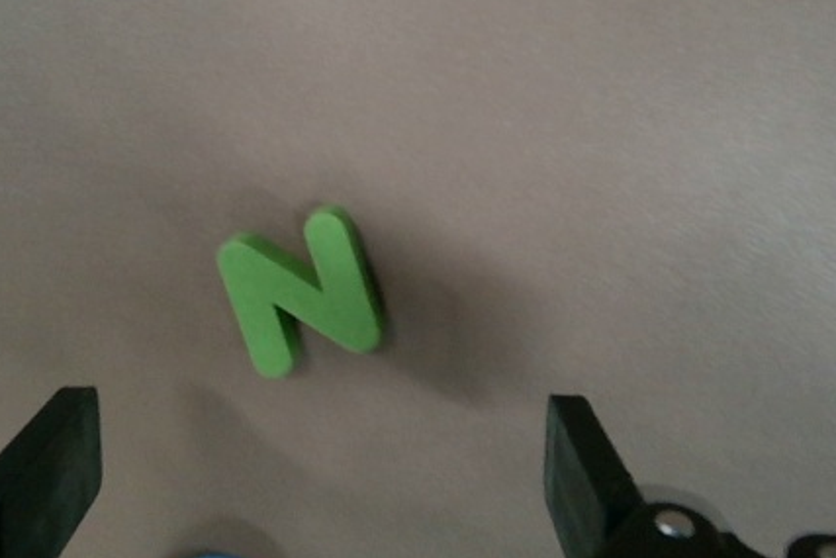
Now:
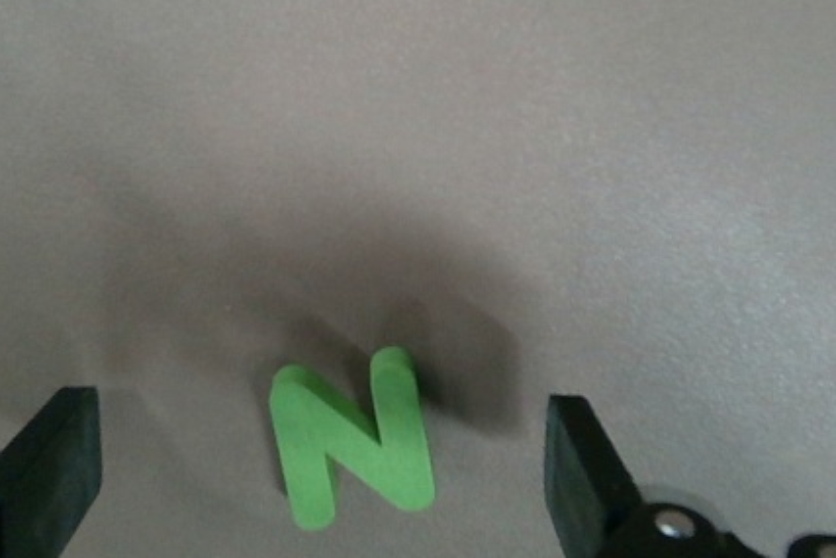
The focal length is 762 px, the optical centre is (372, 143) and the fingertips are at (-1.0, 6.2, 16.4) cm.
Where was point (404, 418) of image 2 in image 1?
[340, 262]
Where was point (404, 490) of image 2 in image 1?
[349, 332]
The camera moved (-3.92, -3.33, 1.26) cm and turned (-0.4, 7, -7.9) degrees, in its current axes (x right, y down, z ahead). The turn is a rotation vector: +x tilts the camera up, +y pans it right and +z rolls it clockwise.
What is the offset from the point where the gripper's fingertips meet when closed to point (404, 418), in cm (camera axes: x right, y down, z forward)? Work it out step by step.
In image 1: (340, 262)
Lens distortion: small
With the camera's turn undone = (340, 262) rotated by (0.4, -7, 7.9) degrees = (230, 246)
Parallax in x = 230 - 404 = -174 px
Pixels from centre = 230 - 372 = -142 px
Depth = (focal length * move right - pixels from centre * move ahead) / parallax = (762 * (-3.92) - (-142) * 1.26) / (-174) = (-2987.04 - (-178.92)) / (-174) = -2808.12 / (-174) = 16.1 cm
Right of the camera = (x - centre x) * depth / focal length = (404 - 372) * 16.1 / 762 = 0.7 cm
Down from the camera = (y - centre y) * depth / focal length = (418 - 143) * 16.1 / 762 = 5.8 cm
From the fingertips = (right, down, depth) - fingertips = (0.7, 5.8, 16.1) - (-1.0, 6.2, 16.4) = (1.7, -0.4, -0.3) cm
Is that point where the fingertips would close? yes
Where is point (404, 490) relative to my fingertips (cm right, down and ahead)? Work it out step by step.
In image 1: (349, 332)
Lens distortion: small
With the camera's turn undone = (349, 332) rotated by (0.4, -7, 7.9) degrees = (230, 317)
Parallax in x = 230 - 404 = -174 px
Pixels from centre = 230 - 372 = -142 px
Depth = (focal length * move right - pixels from centre * move ahead) / parallax = (762 * (-3.92) - (-142) * 1.26) / (-174) = (-2987.04 - (-178.92)) / (-174) = -2808.12 / (-174) = 16.1 cm
Right of the camera = (x - centre x) * depth / focal length = (404 - 372) * 16.1 / 762 = 0.7 cm
Down from the camera = (y - centre y) * depth / focal length = (490 - 143) * 16.1 / 762 = 7.3 cm
From the fingertips = (right, down, depth) - fingertips = (0.7, 7.3, 16.1) - (-1.0, 6.2, 16.4) = (1.7, 1.1, -0.3) cm
Is that point where the fingertips would close? maybe
